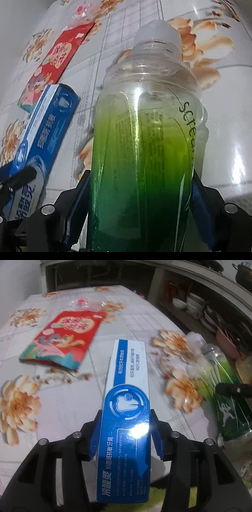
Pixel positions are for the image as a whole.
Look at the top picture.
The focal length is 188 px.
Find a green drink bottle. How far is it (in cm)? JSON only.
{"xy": [143, 158], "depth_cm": 8.5}
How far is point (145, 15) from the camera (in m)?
0.233
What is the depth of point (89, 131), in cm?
20.3
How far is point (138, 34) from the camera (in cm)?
13.3
